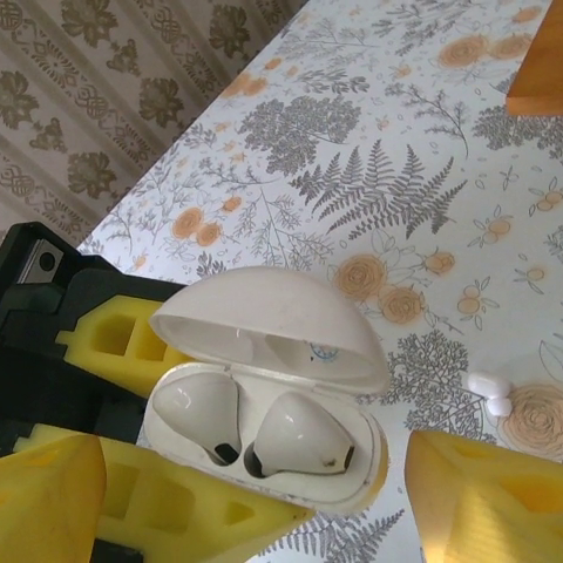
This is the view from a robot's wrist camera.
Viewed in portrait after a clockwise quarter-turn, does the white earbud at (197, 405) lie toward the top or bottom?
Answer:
Top.
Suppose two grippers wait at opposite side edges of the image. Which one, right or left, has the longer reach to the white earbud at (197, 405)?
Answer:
Right.
